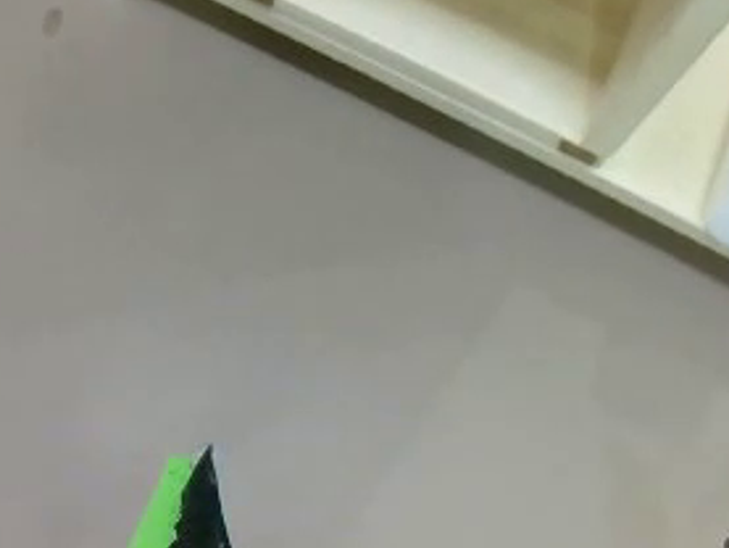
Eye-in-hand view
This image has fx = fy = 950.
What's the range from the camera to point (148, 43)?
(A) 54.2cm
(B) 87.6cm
(A)
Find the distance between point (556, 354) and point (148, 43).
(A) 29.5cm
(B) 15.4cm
(A)
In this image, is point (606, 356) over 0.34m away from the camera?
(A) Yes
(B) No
(A)
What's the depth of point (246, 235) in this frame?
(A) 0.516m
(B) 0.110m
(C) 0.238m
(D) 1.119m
(A)
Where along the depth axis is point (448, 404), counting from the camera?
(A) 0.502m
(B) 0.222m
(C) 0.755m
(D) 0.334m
(A)
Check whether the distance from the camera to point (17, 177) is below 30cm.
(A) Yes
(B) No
(B)
